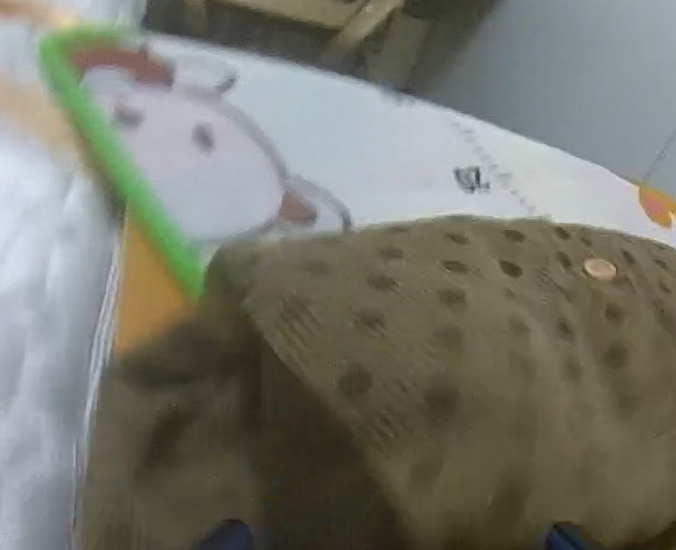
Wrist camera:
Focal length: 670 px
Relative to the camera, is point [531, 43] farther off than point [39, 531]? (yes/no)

yes

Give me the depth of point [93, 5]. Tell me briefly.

Point [93, 5] sits 22.9 in from the camera.

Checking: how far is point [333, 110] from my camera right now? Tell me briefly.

Point [333, 110] is at a depth of 18.8 in.

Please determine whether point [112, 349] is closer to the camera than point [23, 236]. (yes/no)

yes

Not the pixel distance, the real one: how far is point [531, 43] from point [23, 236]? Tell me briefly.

In the real scene, point [531, 43] and point [23, 236] are separated by 59.9 in, point to point.

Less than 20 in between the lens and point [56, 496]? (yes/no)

yes

